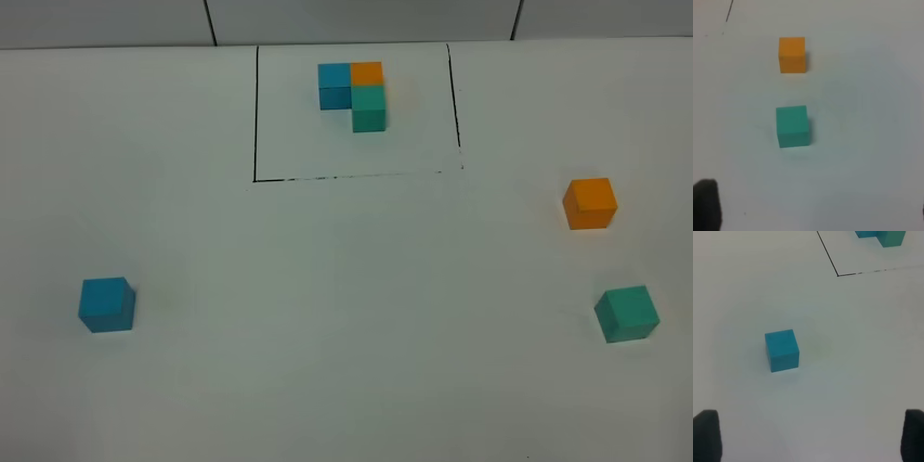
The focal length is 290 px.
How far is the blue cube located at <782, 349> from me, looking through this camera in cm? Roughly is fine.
~37 cm
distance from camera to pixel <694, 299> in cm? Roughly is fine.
~47 cm
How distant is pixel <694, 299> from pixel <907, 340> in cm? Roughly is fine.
~34 cm
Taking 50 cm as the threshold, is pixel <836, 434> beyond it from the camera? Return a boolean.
False
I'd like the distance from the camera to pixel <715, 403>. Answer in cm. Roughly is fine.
~36 cm
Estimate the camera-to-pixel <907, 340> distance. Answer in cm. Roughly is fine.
~45 cm
